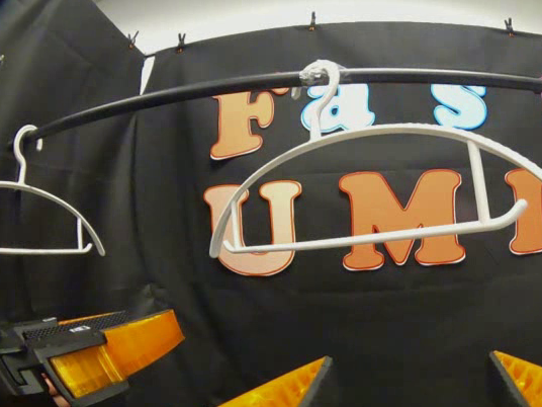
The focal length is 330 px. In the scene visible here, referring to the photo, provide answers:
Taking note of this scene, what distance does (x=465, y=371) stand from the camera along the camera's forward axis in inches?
32.58

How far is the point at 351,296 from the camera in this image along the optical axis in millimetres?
961

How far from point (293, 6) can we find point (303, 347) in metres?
2.142

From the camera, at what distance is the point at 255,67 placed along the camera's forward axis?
132.9 cm

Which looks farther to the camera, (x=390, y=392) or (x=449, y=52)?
(x=449, y=52)

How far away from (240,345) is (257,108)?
98.5cm

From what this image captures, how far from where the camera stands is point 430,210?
95.2cm

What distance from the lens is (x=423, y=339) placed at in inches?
34.50

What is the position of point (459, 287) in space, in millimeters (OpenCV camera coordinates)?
(582, 313, 872)

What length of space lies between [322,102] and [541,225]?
1.025 meters

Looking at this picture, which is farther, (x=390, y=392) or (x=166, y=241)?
(x=166, y=241)

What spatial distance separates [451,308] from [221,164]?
3.264 ft

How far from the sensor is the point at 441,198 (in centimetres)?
95.4

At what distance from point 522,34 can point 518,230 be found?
1.260m

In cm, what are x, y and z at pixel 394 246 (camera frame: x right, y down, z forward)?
(38.2, 15.5, 94.8)

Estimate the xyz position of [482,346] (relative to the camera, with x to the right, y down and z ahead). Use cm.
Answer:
(66.2, 56.9, 82.0)

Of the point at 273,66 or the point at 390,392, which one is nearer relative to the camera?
the point at 390,392

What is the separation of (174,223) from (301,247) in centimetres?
99.9

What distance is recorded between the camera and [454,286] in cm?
87.7

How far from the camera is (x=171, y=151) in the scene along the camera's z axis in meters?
1.275

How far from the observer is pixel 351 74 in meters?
0.342
